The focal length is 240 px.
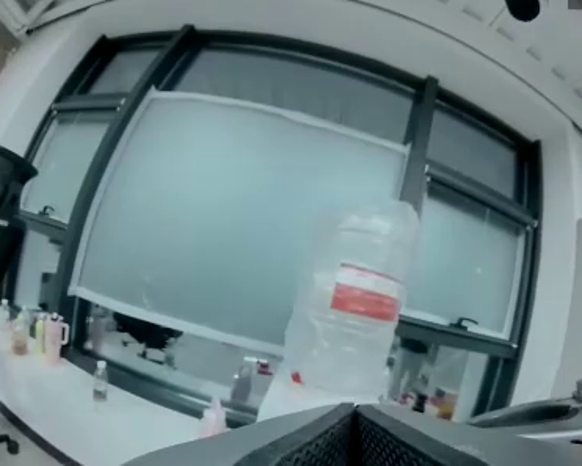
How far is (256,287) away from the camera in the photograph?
109.7cm

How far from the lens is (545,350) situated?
25.89 inches

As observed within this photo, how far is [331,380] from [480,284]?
1.100 metres

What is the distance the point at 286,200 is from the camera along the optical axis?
1.182 metres

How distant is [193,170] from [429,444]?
138.6 cm

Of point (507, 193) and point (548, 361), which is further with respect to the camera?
point (507, 193)

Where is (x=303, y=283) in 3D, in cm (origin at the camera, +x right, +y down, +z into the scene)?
(2.6, 11.1, 52.5)

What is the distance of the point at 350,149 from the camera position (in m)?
1.224

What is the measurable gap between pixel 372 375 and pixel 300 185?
93.8 cm

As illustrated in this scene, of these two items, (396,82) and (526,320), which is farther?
(396,82)

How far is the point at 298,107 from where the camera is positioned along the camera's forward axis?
1.350 m

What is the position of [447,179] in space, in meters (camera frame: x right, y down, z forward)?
(0.778, -0.311, 1.060)

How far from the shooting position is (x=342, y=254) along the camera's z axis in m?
0.482

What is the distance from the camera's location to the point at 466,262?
1.034 m

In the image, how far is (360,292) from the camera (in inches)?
17.76

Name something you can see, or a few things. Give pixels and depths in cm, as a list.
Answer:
- bottle (352,305): 44.8 cm

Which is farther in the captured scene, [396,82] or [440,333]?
[396,82]

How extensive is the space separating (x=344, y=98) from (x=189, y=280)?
130.4 centimetres
